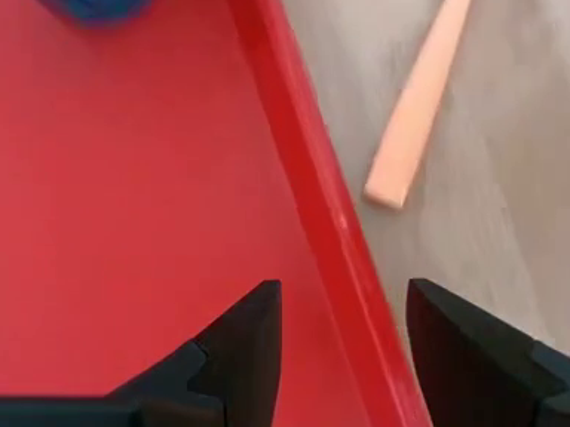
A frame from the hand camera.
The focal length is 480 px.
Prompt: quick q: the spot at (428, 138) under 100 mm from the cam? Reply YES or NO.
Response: NO.

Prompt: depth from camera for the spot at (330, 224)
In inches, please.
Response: Approximately 7.6 in.

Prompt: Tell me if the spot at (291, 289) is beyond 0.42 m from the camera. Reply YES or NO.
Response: NO.

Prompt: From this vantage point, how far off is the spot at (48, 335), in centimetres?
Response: The spot at (48, 335) sits about 20.9 cm away.

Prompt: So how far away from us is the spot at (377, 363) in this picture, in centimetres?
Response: It's about 18.2 cm away.

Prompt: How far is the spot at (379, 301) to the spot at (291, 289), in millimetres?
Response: Just about 38 mm.

